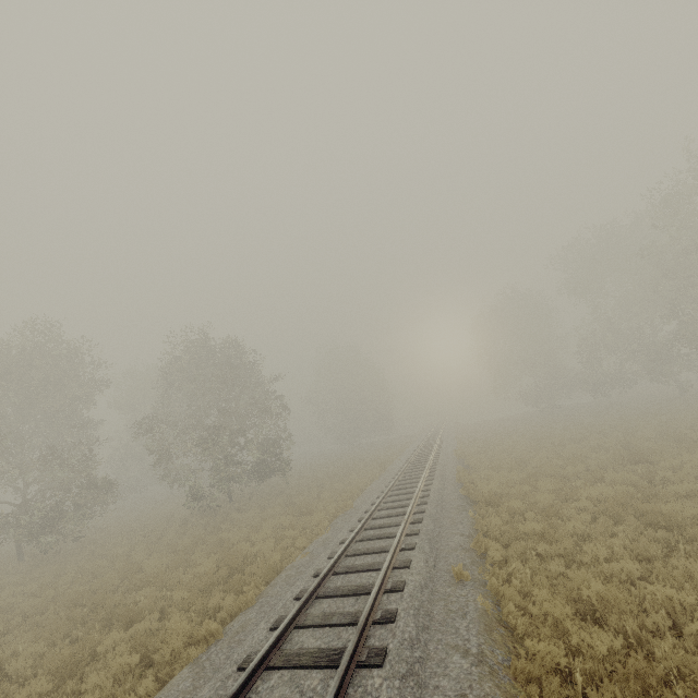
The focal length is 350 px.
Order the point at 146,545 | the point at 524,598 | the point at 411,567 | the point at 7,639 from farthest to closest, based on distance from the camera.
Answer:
1. the point at 146,545
2. the point at 7,639
3. the point at 411,567
4. the point at 524,598

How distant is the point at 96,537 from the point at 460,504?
22.8m

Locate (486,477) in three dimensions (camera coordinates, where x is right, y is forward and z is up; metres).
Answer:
(6.65, 16.81, -6.17)

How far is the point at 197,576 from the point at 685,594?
1271 cm

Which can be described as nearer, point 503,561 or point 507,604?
point 507,604

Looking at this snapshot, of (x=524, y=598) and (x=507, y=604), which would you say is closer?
(x=507, y=604)

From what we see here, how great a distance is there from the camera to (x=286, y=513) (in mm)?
17875

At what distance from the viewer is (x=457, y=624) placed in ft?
19.8

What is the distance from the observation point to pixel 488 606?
654 cm

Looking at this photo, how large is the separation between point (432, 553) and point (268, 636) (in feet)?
14.4

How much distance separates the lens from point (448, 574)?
786 cm

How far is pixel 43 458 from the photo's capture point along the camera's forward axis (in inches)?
772

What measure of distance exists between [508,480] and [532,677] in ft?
34.5

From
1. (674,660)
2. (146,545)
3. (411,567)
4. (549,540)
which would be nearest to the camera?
(674,660)

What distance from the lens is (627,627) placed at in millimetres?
5477

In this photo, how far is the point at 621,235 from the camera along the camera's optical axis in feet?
106

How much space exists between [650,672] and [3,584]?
75.1ft

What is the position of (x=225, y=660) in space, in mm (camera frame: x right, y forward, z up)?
(-2268, 6395, -5705)

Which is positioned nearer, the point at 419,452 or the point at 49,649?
the point at 49,649

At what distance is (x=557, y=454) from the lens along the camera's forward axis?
19.5m
